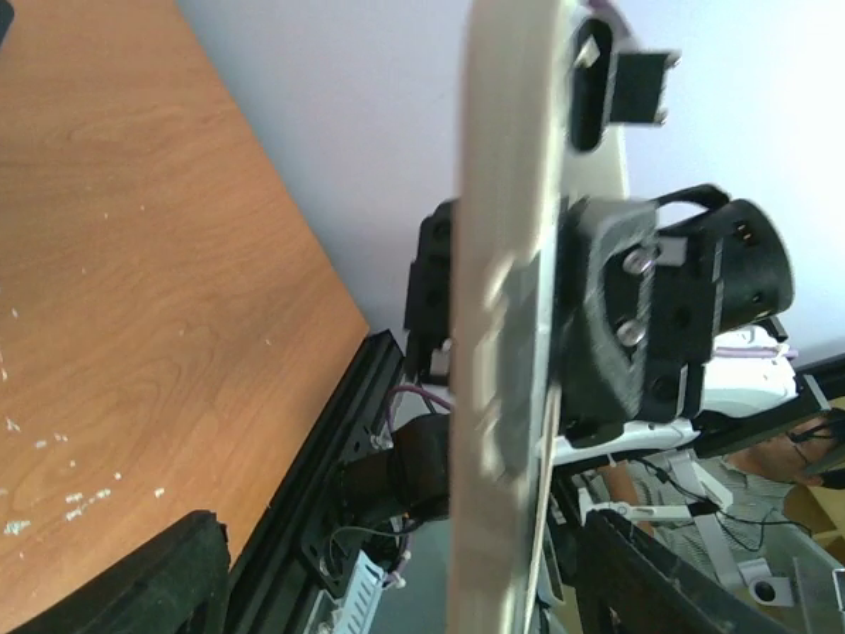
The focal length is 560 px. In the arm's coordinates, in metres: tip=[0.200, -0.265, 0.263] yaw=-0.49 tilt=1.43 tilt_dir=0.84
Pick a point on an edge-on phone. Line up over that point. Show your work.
Edge-on phone: pixel (514, 285)
Spot straight below the gripper: (402, 543)
Offset right in the image ≈ -0.032 m, ignoring height (the point only appears right of the landing spot because of the viewpoint)
Offset up in the image ≈ 0.009 m
Image right, in the arm's axes = (cos(yaw), sin(yaw)) = (cos(-0.49), sin(-0.49)) = (0.882, -0.471)
Image up, in the arm's axes = (-sin(yaw), cos(yaw)) = (0.471, 0.882)
Move = offset right × image right + offset up × image up = -0.032 × (0.882, -0.471) + 0.009 × (0.471, 0.882) = (-0.024, 0.023) m
Target = tip + move = (0.200, -0.265) + (-0.024, 0.023) = (0.176, -0.242) m
Distance to move = √((-0.024)² + 0.023²) = 0.033 m
Lined up to begin with (within 0.02 m)? 0.033 ≥ 0.02, so no
